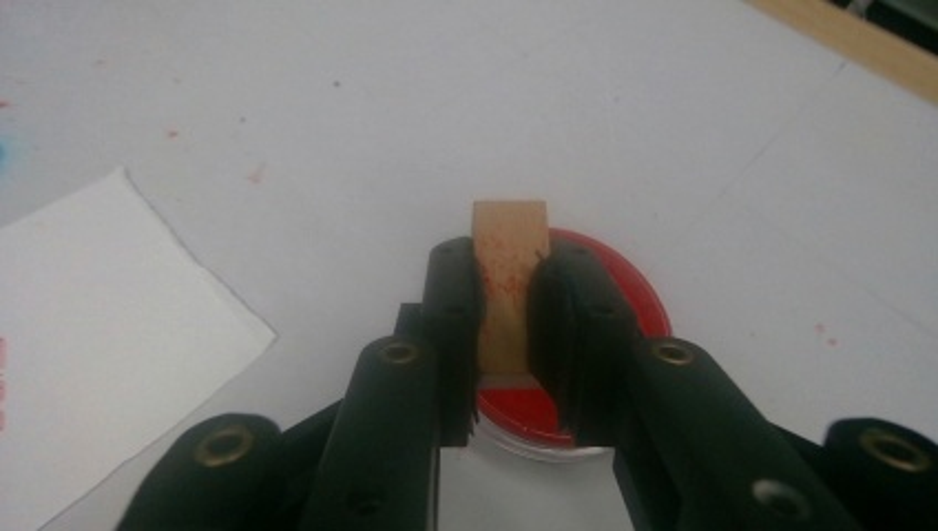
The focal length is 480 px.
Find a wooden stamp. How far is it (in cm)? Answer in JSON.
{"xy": [509, 290], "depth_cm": 9.5}
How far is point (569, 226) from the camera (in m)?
0.197
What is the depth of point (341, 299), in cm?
17.0
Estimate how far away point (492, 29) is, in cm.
25.8
